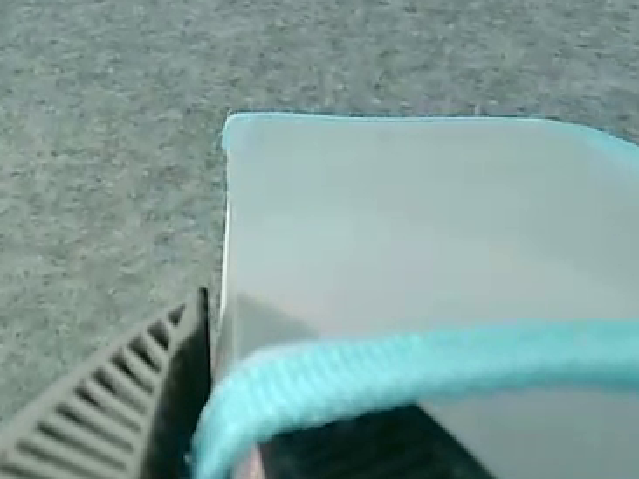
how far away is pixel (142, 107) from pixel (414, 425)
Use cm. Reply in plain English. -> I get 22.0 centimeters.
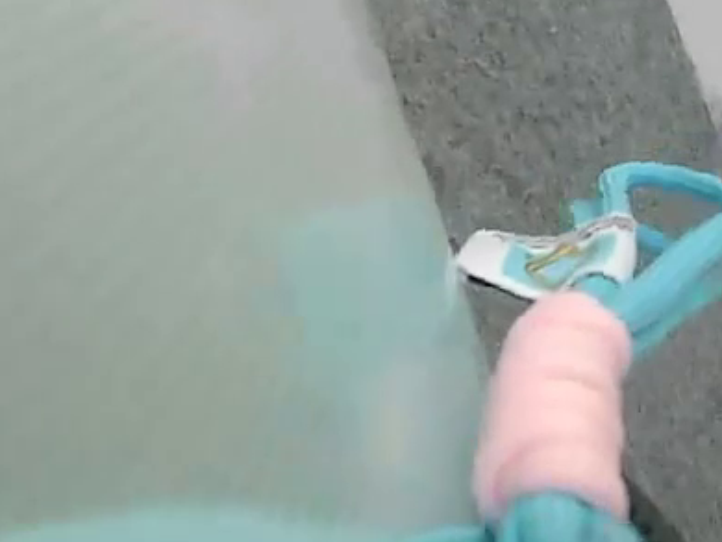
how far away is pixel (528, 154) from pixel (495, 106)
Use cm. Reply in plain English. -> I get 2.6 centimeters.
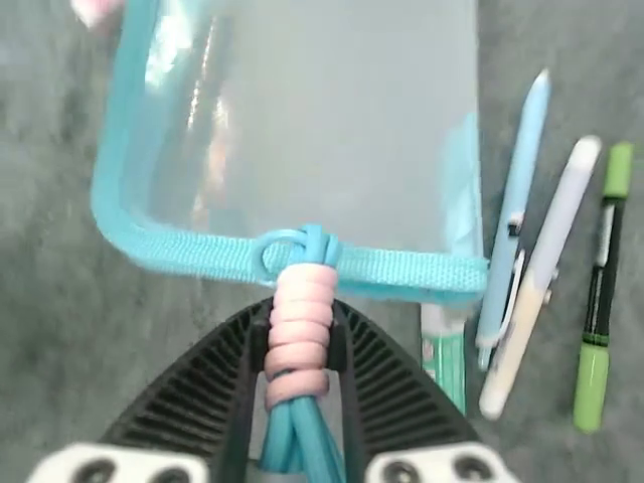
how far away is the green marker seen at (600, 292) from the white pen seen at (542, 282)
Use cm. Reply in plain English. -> I get 2.9 centimeters.
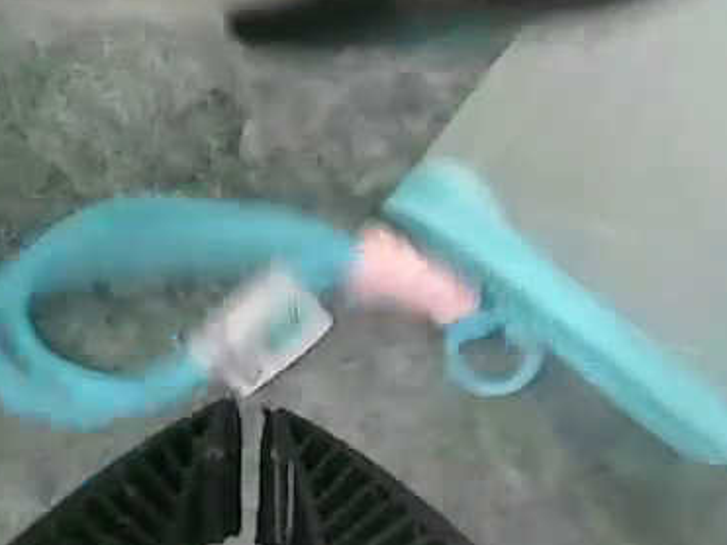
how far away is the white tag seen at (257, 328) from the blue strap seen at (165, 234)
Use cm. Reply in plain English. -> I get 3.2 centimeters.
